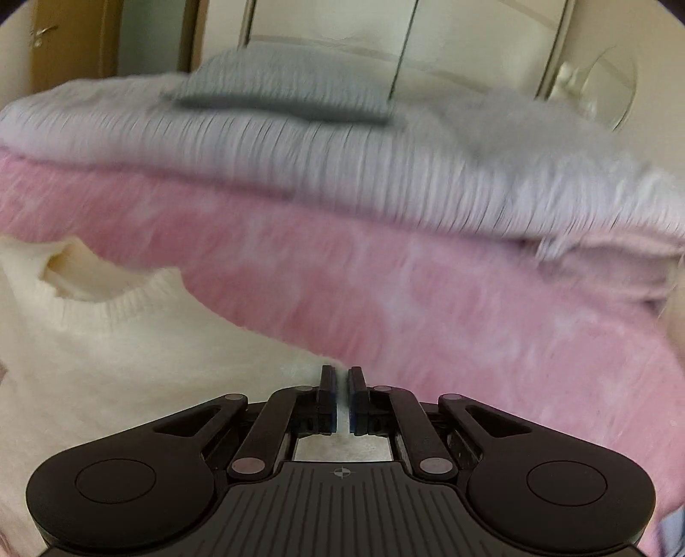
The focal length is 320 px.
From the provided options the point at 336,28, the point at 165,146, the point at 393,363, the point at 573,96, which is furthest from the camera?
the point at 336,28

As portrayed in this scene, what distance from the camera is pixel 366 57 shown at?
4.294 feet

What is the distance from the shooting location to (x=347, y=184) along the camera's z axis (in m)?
0.39

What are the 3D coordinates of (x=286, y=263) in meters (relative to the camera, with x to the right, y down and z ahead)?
(-0.055, -0.033, 0.300)

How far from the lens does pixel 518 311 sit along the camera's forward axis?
314mm

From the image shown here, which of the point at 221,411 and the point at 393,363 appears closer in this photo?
the point at 221,411

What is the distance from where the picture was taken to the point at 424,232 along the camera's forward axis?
391 mm

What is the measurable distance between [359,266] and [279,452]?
0.864 ft

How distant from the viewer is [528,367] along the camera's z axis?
0.26 metres

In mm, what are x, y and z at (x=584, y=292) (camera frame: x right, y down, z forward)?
(357, -7, 378)

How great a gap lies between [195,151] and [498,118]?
0.49 meters

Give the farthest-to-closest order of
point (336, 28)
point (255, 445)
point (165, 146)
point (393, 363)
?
point (336, 28), point (165, 146), point (393, 363), point (255, 445)

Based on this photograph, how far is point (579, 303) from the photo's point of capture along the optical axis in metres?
0.36

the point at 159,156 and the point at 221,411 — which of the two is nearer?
the point at 221,411

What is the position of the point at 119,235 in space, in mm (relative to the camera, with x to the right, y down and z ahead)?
(-247, -68, 283)

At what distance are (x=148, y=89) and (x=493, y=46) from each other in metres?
1.67

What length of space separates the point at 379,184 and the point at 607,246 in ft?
1.29

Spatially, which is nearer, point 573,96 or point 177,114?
point 177,114

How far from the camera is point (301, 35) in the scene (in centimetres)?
123.3

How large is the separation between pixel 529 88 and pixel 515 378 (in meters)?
1.85

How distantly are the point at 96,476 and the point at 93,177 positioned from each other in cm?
52.6

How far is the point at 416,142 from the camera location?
351 millimetres

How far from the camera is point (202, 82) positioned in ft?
1.21
